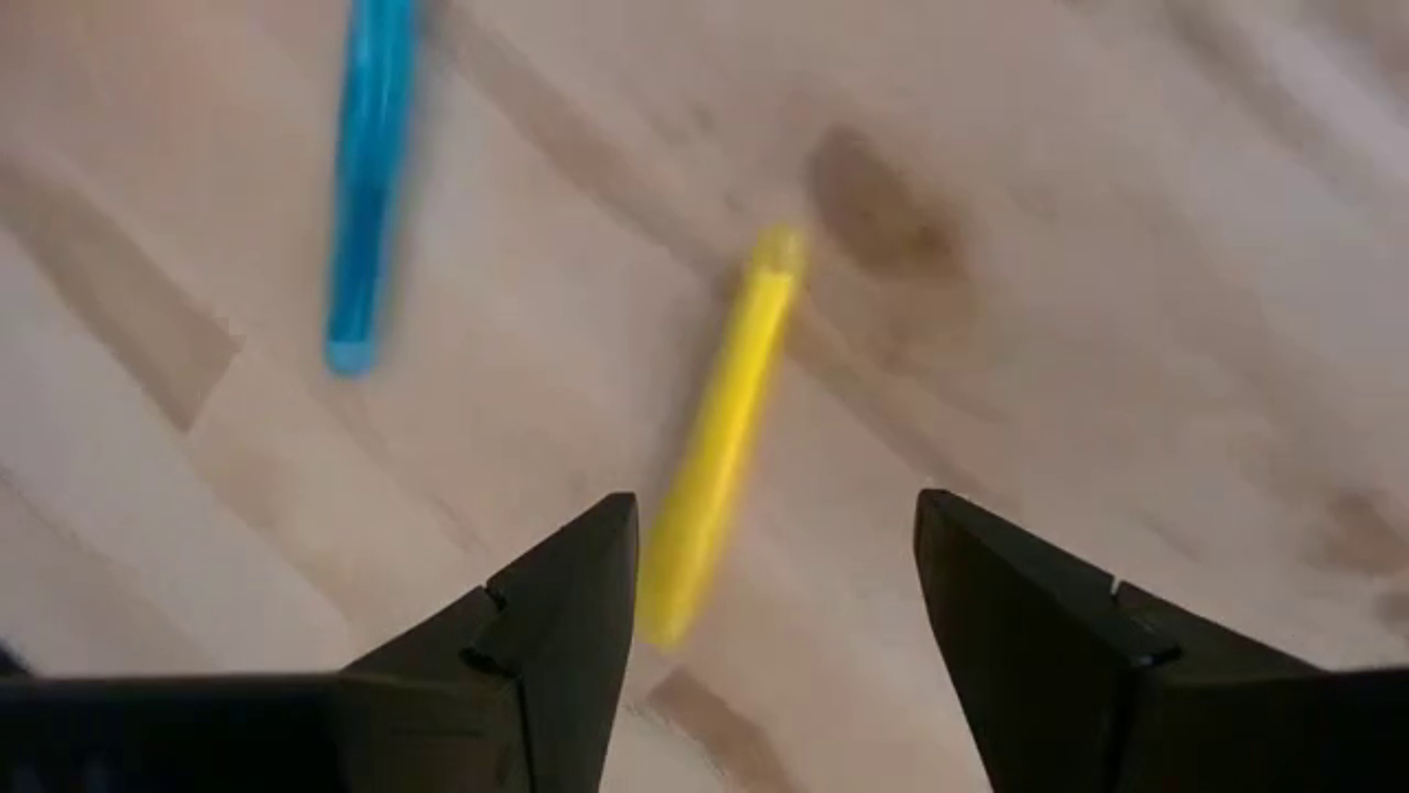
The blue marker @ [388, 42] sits 5.4 inches from the camera.
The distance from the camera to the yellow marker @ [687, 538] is 5.7 inches.
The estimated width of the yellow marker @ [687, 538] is 0.5 inches.
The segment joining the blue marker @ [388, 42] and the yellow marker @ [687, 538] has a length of 4.5 inches.
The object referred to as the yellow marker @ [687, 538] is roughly 3.7 inches long.
